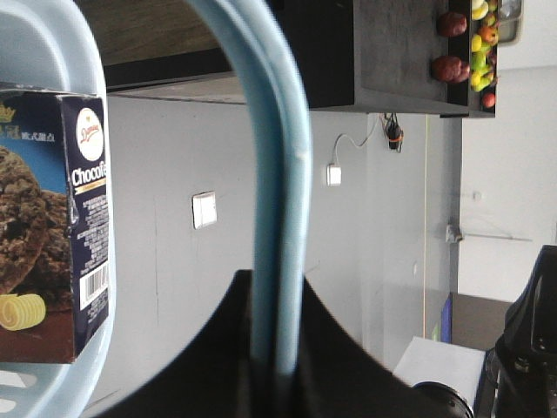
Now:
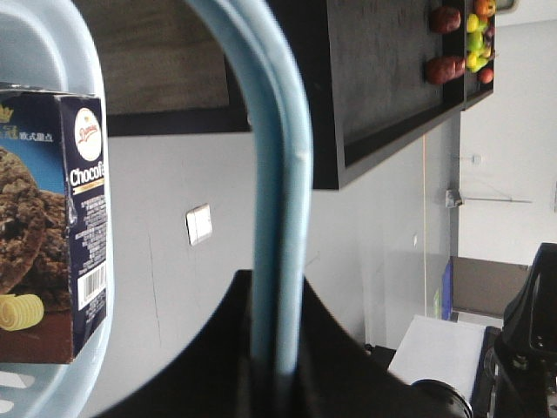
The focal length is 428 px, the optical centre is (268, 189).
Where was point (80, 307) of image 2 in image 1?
moved
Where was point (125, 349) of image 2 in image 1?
[124, 323]
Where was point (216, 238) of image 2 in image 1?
[220, 226]
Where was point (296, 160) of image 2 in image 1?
moved
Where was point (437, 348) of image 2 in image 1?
[435, 371]
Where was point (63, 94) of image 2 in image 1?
moved
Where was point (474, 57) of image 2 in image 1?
[478, 76]
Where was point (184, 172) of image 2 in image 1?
[193, 157]
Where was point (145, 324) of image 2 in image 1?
[145, 301]
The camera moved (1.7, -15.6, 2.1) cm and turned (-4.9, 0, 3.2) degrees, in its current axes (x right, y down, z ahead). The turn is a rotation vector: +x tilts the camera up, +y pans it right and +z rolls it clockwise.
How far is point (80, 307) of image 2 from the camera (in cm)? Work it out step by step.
Same point in image 1: it moved, so can't triangulate
Estimated depth ≈ 20.2 cm
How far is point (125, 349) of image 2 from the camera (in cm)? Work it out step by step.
Same point in image 1: (124, 323)
Lens distortion: small
Corrected for the turn = (124, 323) rotated by (4.9, 0, -3.2) degrees = (134, 291)
Parallax in y = 291 − 349 = -58 px
Pixels from centre = 291 − 189 = 102 px
Depth = (focal length × move down − pixels from centre × move ahead) ÷ parallax = (428 × (-15.6) − 102 × 2.1) ÷ (-58) = (-6676.8 − 214.2) ÷ (-58) = -6891 ÷ (-58) = 118.8 cm
